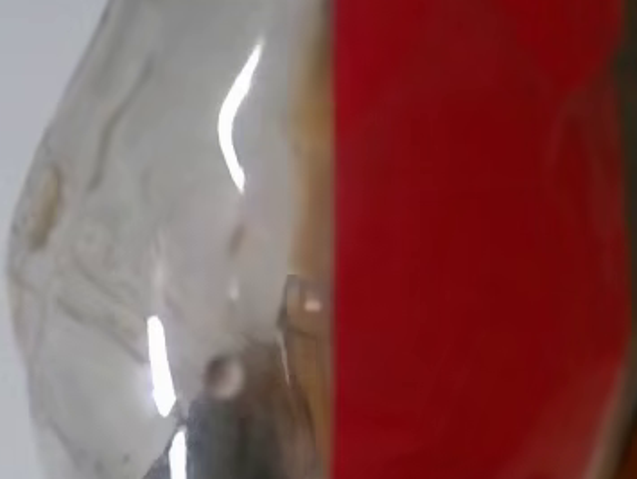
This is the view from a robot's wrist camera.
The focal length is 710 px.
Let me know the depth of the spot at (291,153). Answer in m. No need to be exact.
0.18 m

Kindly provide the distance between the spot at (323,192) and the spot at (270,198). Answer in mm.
14 mm

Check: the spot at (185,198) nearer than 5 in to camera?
nope

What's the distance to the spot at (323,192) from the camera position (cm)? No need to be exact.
17 cm

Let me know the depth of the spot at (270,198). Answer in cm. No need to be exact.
18 cm

